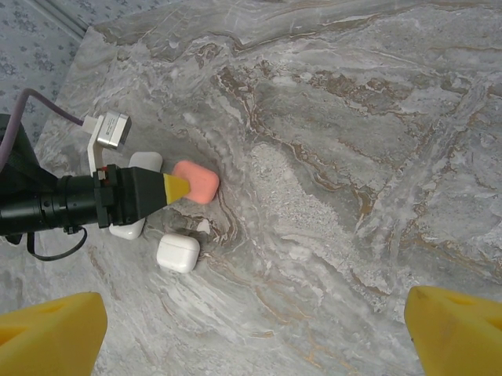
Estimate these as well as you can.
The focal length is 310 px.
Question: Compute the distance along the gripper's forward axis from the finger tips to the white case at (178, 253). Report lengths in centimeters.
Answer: 23.7

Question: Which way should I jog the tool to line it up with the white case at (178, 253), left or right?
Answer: left

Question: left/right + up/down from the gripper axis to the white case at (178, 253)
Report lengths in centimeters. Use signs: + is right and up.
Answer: [-9.0, -16.1]

